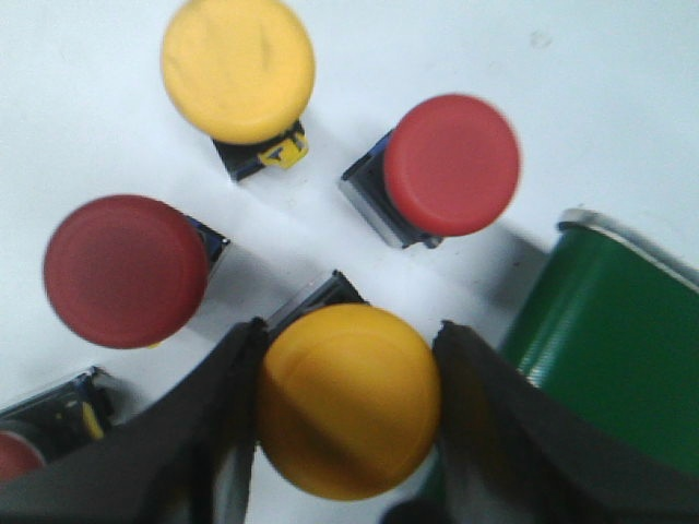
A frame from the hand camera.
how wide would u say the red button at pixel (452,153) is -> 1.5 in.
What distance separates the red button at pixel (452,153) from the camera? -> 5.7 in.
Please tell me the depth of the yellow button at pixel (238,64) as seen from the camera. -> 5.3 in.
